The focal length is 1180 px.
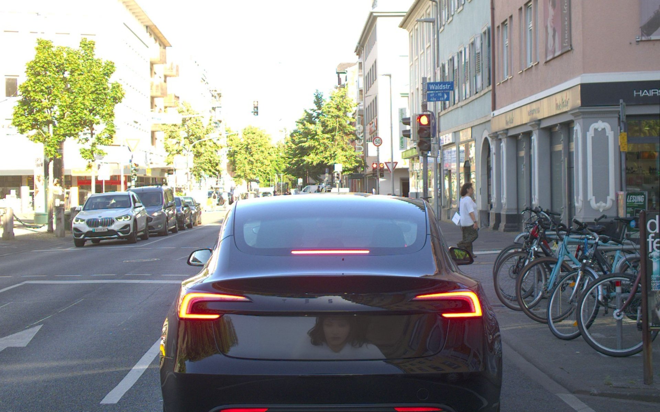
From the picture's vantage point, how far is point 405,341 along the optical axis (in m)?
5.58

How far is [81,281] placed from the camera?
63.4ft

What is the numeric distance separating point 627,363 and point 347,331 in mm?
4860

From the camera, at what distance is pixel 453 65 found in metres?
52.6

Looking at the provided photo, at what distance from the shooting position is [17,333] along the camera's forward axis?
12.4 metres

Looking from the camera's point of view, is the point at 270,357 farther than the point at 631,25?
No

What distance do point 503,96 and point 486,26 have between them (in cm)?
521

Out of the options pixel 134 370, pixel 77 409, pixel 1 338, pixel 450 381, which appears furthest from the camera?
pixel 1 338

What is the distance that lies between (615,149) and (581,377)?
18.5 m

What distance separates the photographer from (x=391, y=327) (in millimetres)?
5729

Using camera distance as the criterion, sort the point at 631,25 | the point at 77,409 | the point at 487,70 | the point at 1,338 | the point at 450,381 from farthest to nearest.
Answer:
the point at 487,70 → the point at 631,25 → the point at 1,338 → the point at 77,409 → the point at 450,381

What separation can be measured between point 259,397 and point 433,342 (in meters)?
0.89

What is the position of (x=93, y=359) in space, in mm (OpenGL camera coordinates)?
(-2053, -1373, -10329)

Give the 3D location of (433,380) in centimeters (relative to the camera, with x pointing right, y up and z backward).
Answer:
(51, -85, -564)

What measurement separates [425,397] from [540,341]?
227 inches

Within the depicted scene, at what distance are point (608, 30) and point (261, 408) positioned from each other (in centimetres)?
2303

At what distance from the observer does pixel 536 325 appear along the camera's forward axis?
12447 mm

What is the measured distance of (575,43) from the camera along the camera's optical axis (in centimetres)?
2888

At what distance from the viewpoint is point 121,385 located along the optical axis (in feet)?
29.9

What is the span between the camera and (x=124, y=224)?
34.4 metres

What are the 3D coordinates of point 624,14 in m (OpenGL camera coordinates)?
(6.80, 4.27, -27.00)

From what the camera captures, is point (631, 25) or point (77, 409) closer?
point (77, 409)

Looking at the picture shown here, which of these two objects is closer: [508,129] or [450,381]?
[450,381]
